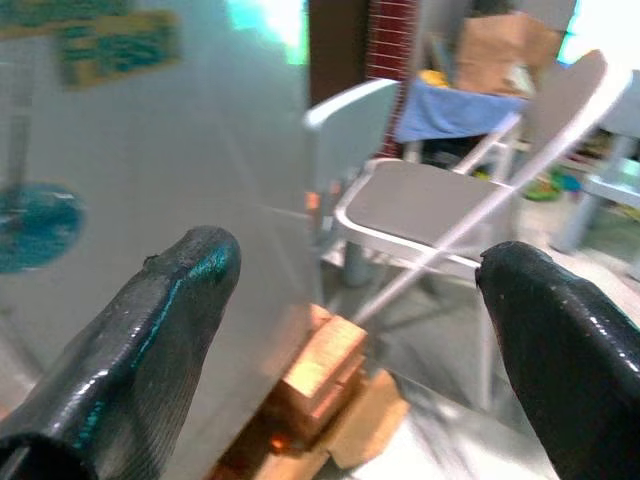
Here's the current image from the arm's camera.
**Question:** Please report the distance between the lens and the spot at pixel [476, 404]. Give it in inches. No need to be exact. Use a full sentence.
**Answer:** The spot at pixel [476, 404] lies at roughly 34 in from the camera.

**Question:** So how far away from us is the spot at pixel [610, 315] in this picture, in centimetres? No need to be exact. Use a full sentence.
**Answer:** The spot at pixel [610, 315] lies at roughly 7 cm from the camera.

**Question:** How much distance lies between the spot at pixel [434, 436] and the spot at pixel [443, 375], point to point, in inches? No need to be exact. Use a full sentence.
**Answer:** The distance from the spot at pixel [434, 436] to the spot at pixel [443, 375] is 6 in.

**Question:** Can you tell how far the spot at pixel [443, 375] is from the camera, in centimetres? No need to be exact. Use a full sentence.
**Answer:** The estimated depth of the spot at pixel [443, 375] from the camera is 93 cm.

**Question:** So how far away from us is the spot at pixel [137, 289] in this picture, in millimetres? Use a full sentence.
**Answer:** The camera sees the spot at pixel [137, 289] at a depth of 68 mm.

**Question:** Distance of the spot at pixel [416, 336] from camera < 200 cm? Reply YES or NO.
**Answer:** YES.

